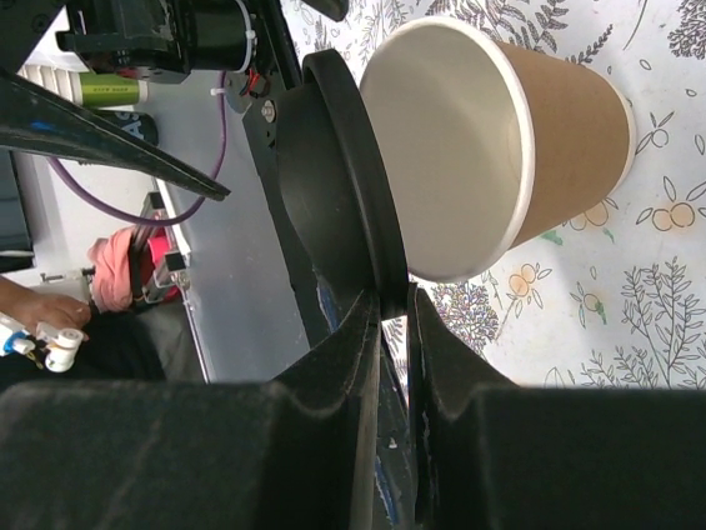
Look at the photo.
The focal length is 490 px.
Right now, the cup seen at (537, 126) is 2.5 inches from the gripper tips.
